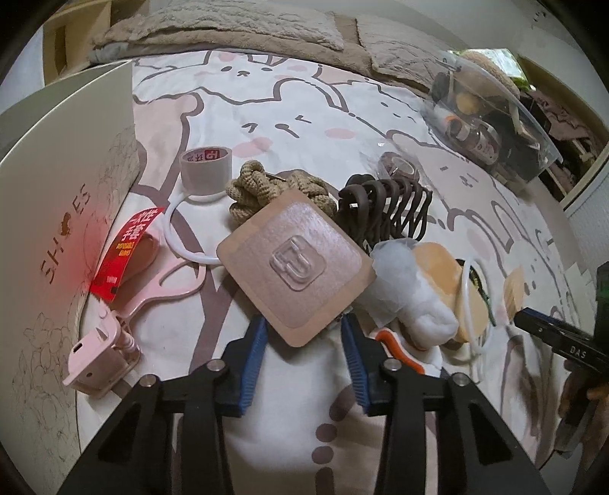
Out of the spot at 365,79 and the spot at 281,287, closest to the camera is the spot at 281,287.
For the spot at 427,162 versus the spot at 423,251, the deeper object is the spot at 427,162.
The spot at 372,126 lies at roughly 31.7 cm from the camera.
